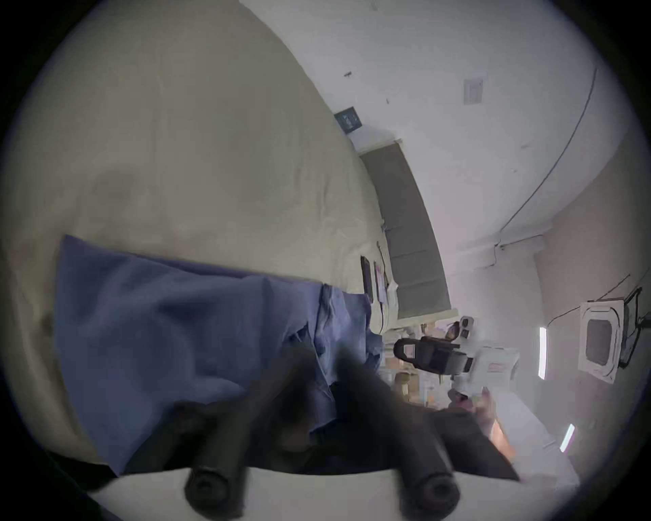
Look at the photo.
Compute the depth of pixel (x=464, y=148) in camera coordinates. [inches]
about 47.2 in

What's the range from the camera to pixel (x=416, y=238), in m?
about 0.956 m

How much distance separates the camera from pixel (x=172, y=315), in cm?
about 9.8 cm

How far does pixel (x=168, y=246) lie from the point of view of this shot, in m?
about 0.109 m

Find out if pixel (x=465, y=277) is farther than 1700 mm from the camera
yes

